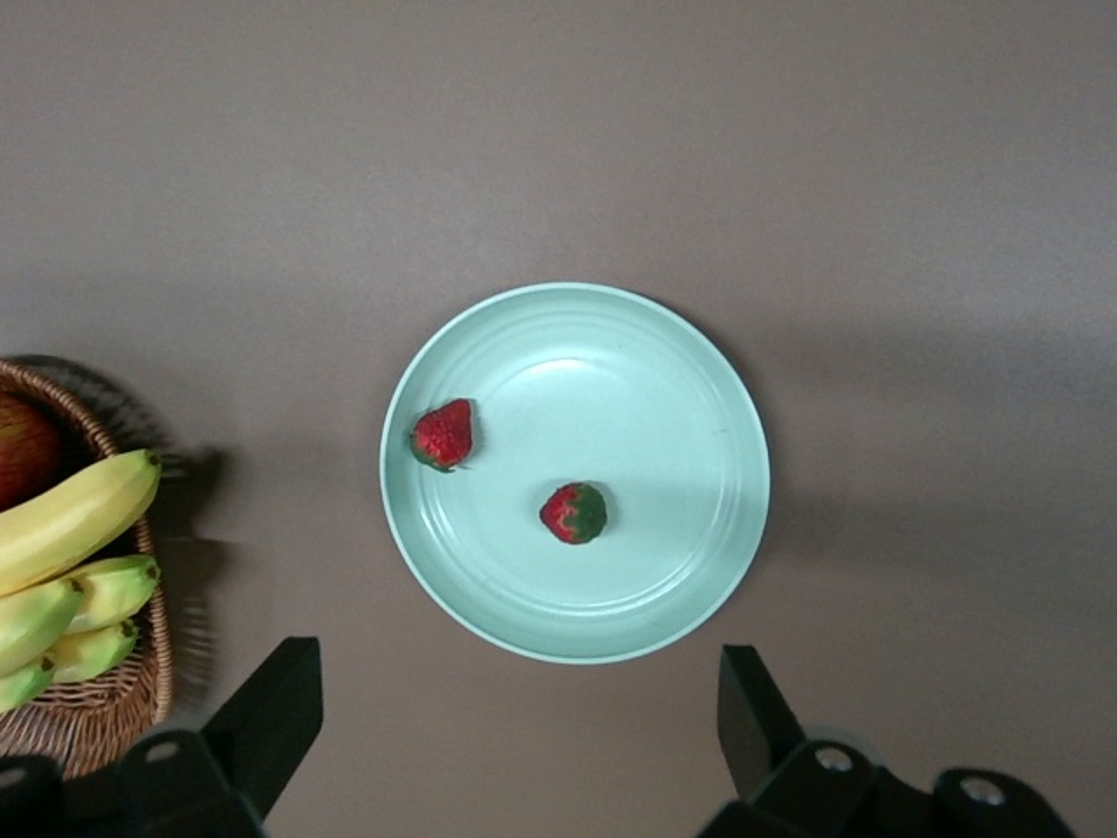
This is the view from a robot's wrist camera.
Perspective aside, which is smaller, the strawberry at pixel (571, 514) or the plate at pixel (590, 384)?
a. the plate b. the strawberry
b
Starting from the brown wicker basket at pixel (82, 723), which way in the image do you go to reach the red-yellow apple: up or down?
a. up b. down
a
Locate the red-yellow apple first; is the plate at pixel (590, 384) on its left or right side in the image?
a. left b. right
b
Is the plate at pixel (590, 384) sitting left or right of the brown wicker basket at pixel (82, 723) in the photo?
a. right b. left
a
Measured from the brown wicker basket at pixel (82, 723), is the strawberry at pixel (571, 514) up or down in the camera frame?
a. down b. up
b
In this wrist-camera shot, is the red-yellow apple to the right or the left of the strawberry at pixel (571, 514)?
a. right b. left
b
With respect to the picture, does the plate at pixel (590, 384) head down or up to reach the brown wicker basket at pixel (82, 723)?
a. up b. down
b
